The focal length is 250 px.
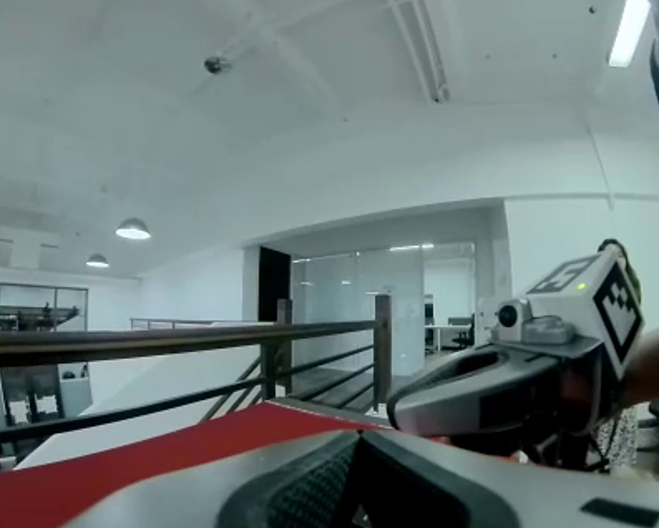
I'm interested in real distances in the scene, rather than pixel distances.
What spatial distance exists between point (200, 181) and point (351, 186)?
3300 millimetres

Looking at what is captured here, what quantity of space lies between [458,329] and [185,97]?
705.2 cm

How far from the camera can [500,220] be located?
2403mm

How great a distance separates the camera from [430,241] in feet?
13.75

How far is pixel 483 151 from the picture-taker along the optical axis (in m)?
2.24

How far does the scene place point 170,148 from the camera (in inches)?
138.99

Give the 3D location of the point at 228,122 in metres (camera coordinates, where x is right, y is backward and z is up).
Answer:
(-1.419, -3.252, 1.996)

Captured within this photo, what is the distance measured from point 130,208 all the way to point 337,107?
4.62 m

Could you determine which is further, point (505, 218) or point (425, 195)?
point (425, 195)

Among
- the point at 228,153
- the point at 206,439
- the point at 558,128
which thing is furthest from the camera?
the point at 228,153

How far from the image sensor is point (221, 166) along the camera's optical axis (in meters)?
4.28

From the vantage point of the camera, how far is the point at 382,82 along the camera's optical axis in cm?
265.5

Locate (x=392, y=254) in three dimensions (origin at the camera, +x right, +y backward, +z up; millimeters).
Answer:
(1213, -4736, 192)

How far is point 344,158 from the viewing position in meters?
3.10

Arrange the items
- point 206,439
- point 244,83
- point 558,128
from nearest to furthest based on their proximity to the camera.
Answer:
point 206,439
point 558,128
point 244,83

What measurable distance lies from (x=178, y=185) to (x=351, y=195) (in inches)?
153.90

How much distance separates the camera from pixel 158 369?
191.2 cm

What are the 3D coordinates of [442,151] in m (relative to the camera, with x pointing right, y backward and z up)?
(1.184, -2.476, 1.248)

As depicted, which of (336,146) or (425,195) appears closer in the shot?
(425,195)

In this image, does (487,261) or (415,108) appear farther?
(487,261)

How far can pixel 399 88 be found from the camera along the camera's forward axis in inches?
106.43

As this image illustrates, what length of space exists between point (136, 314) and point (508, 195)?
872.9 cm

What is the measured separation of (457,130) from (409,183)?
0.82 metres
